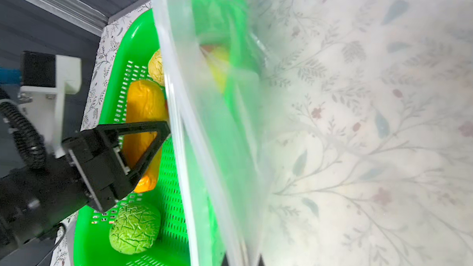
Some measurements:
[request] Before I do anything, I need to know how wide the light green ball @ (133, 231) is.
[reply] 0.061 metres
